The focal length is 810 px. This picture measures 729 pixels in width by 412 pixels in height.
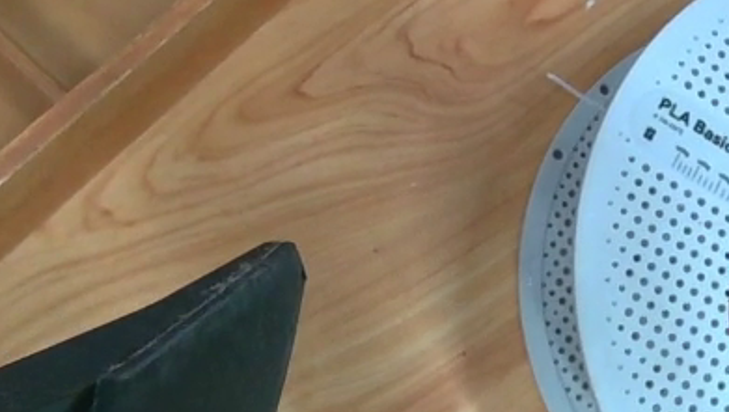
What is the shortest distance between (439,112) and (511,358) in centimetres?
8.7

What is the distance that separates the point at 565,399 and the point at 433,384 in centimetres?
4.4

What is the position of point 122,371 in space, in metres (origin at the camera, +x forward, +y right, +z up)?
(0.093, -0.025, -0.018)

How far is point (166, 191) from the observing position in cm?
27.1

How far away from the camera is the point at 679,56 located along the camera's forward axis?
0.214m

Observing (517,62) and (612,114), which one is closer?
(612,114)

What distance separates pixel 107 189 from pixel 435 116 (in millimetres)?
107

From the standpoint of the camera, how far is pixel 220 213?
271 mm

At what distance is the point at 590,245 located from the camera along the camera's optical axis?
20.7 centimetres

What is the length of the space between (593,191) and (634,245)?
0.72 inches

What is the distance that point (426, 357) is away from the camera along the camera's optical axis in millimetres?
269

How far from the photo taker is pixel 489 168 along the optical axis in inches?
10.89

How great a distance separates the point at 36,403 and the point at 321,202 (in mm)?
192

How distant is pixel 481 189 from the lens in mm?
276

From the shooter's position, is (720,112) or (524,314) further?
(524,314)

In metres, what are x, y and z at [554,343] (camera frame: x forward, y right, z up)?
(0.249, 0.060, -0.044)

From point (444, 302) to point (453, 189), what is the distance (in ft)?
0.126

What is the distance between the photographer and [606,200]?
208mm

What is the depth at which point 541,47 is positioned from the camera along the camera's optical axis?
0.282 m

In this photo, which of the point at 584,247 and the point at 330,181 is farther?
the point at 330,181

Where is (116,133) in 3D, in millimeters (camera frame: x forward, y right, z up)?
(256, -72, 22)
